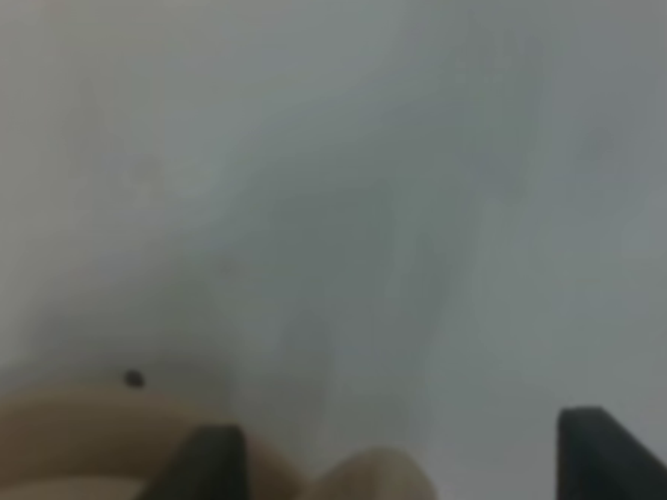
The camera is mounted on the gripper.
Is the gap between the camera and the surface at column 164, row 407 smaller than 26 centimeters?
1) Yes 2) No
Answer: 1) Yes
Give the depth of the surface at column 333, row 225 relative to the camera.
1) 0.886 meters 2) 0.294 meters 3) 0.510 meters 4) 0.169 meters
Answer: 4) 0.169 meters
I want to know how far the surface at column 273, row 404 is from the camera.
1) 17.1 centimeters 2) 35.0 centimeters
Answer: 1) 17.1 centimeters
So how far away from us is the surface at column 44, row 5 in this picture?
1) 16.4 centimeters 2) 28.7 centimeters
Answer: 1) 16.4 centimeters
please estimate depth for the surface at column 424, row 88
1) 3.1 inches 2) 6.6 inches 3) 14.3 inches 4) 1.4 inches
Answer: 2) 6.6 inches
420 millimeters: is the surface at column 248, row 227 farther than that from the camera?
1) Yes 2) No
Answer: 2) No
